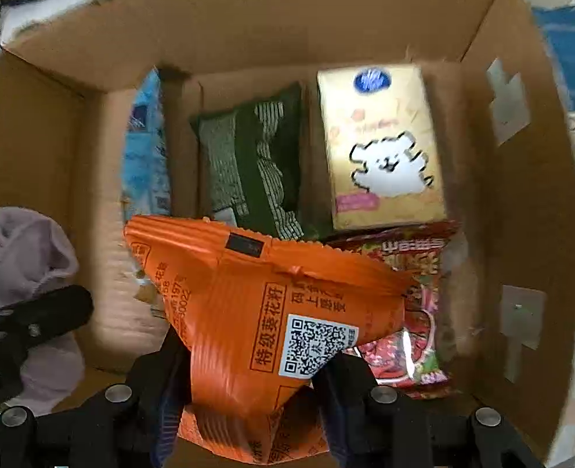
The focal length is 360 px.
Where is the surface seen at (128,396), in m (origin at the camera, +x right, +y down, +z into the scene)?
(-0.035, 0.038, 0.069)

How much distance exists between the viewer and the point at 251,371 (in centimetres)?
7.7

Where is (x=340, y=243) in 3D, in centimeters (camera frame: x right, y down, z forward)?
(3.0, 0.5, 19.7)

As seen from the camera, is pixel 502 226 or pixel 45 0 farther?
pixel 45 0

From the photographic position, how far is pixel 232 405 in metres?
0.07

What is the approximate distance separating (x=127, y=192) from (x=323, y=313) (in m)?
0.20

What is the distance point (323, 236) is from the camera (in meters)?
0.21

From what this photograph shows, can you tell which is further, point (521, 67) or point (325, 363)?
point (521, 67)

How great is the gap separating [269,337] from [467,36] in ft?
0.71

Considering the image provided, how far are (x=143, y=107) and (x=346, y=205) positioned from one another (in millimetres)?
160

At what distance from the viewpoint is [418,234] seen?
19.0cm

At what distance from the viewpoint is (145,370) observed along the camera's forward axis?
79 millimetres

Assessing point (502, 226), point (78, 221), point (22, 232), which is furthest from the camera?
point (78, 221)

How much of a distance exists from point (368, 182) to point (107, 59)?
0.20 m

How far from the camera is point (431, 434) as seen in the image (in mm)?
67

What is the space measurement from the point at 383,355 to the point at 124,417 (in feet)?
0.50

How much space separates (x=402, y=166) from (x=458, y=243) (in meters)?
0.08

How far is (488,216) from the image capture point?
0.676 feet

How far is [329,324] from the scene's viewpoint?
84 millimetres

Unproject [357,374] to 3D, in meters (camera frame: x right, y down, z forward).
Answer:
(0.019, 0.036, 0.086)

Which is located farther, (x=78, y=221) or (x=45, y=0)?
(x=45, y=0)

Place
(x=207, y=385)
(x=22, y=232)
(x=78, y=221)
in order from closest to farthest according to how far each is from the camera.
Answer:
1. (x=207, y=385)
2. (x=22, y=232)
3. (x=78, y=221)

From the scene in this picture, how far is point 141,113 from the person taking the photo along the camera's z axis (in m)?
0.23
